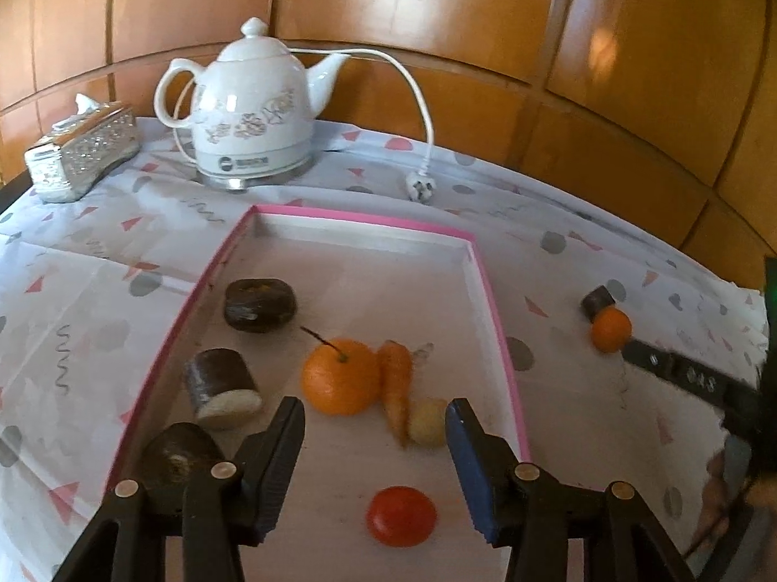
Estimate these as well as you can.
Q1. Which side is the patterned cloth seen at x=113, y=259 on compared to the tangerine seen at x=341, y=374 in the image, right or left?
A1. Left.

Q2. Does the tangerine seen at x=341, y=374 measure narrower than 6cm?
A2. Yes.

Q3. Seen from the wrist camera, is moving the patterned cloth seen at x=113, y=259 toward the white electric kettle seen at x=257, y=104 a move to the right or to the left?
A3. Right.

